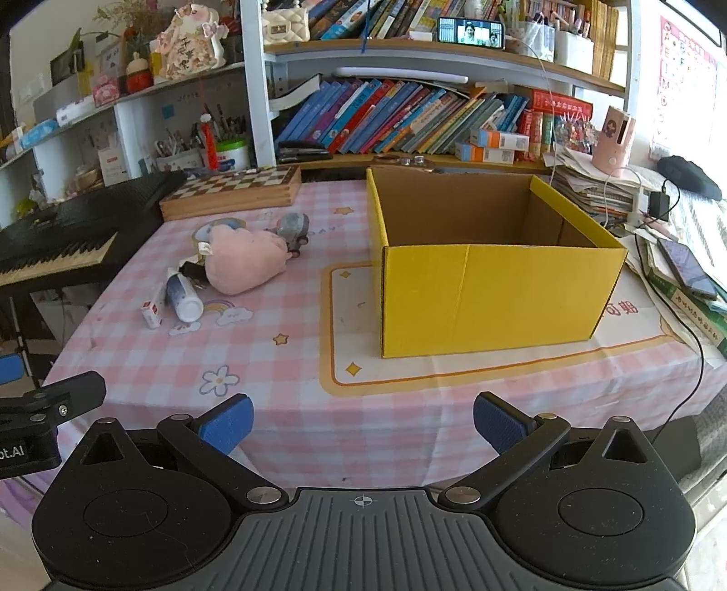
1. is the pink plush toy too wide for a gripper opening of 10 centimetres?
nope
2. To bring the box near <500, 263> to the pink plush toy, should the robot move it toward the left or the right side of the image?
left
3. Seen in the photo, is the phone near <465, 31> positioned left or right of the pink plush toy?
right
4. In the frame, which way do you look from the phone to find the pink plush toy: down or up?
down
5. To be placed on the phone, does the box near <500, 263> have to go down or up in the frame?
up
